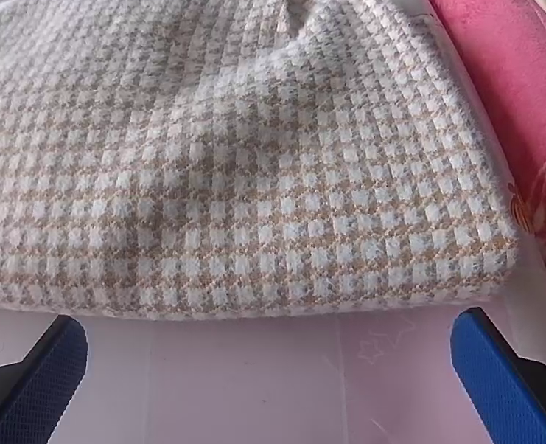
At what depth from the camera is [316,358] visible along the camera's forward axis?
0.223 meters

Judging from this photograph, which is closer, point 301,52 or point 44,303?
point 44,303

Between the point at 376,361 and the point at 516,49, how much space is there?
292mm

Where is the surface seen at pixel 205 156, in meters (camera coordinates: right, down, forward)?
(-0.032, -0.031, 0.212)

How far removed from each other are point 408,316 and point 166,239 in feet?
0.439

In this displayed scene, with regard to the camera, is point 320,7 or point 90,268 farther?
point 320,7

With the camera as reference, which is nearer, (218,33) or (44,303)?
(44,303)

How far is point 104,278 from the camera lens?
0.197m

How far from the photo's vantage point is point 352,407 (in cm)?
21.0

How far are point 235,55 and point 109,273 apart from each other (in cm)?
16.3

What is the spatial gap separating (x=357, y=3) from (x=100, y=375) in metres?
0.302

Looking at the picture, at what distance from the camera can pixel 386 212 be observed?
0.679ft

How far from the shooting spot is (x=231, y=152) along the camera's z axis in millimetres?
217

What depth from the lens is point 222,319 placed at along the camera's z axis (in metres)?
0.233

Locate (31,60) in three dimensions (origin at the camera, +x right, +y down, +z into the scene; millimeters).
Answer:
(-157, -102, 251)

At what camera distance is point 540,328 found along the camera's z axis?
22.0 centimetres

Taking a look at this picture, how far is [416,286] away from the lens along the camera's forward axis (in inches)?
7.77

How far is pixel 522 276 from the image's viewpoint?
0.235 meters

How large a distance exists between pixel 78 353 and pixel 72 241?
4.02 inches

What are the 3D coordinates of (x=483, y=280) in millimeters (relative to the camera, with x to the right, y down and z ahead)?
(97, 28, 194)

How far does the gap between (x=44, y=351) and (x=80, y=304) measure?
0.388ft
